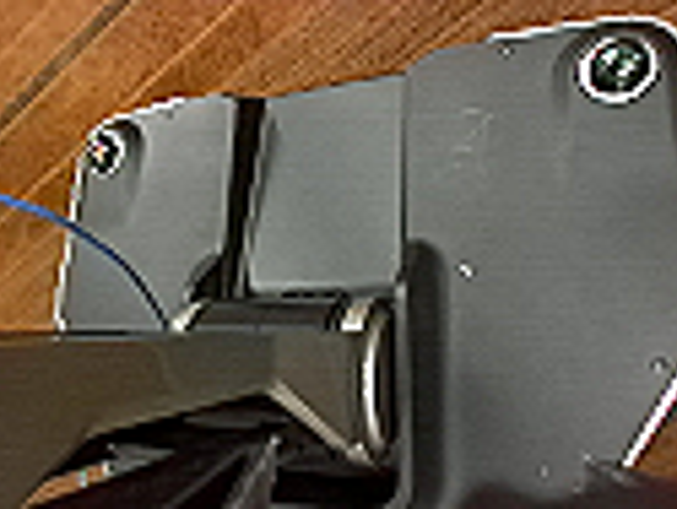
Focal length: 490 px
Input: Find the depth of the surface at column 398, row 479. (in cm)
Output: I'd estimate 37.0cm.
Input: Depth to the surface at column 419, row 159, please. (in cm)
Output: 44.2cm.
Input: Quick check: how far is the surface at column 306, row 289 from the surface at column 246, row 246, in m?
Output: My estimate is 0.090m.
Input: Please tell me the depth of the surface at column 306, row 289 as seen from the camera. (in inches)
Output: I'd estimate 19.1in.
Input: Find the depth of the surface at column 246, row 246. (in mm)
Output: It's about 527mm away.
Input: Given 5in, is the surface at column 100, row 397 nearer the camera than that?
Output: no
